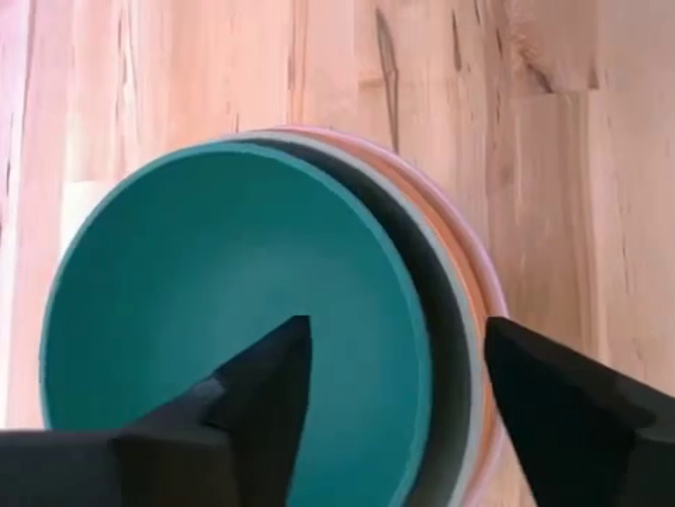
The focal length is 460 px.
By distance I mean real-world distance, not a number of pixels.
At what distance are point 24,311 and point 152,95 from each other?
184 millimetres

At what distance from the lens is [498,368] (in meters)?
0.096

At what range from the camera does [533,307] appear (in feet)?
0.766

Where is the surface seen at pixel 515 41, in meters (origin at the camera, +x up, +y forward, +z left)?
(0.117, 0.247, -0.099)

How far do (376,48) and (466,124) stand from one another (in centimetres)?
7.3

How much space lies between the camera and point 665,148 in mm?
220

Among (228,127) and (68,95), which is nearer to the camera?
(228,127)

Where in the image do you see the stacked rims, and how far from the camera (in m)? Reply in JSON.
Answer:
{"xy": [471, 295], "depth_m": 0.138}

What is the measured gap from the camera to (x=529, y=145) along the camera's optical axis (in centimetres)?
24.1

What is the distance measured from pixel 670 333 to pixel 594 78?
0.136 meters

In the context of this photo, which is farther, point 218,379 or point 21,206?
point 21,206

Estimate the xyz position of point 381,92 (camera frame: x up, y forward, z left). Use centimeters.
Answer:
(9.5, 27.0, -2.7)

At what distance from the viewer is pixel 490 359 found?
0.101m

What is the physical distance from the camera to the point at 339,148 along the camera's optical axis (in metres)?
0.155

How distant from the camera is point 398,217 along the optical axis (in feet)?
0.470

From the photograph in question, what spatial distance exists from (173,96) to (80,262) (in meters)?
0.178

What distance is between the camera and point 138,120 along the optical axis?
325mm

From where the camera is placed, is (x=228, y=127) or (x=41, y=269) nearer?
(x=228, y=127)

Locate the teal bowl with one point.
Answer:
[231, 310]
